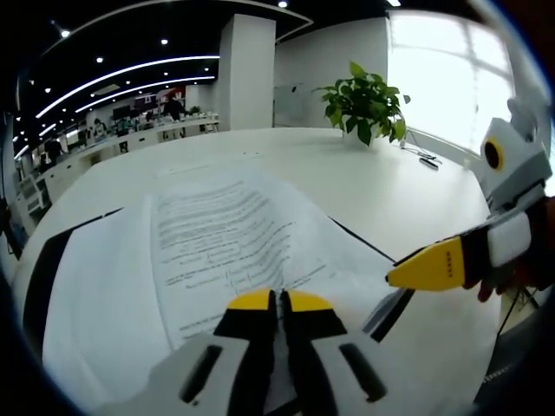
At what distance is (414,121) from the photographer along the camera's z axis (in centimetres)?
154.4

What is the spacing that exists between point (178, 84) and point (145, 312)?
7008mm

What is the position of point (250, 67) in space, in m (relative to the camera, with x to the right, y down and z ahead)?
(-0.441, -2.122, 2.120)

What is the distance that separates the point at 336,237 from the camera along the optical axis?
0.564 ft

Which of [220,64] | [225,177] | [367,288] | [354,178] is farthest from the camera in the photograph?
[220,64]

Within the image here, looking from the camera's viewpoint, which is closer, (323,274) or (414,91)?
(323,274)

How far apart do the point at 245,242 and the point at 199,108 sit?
5.90 m

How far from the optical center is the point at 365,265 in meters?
0.14

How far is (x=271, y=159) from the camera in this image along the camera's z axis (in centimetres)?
43.7

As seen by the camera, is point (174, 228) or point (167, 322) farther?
point (174, 228)

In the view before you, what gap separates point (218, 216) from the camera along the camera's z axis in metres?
0.20

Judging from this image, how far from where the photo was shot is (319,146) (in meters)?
0.61

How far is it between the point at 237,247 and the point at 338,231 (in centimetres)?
10.2

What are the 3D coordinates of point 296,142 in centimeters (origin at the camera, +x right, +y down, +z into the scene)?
(6.2, -24.5, 64.9)

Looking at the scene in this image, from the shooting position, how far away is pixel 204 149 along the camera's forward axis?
0.55 meters

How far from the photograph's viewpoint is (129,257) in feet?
0.44

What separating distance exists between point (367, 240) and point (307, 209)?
0.08 metres
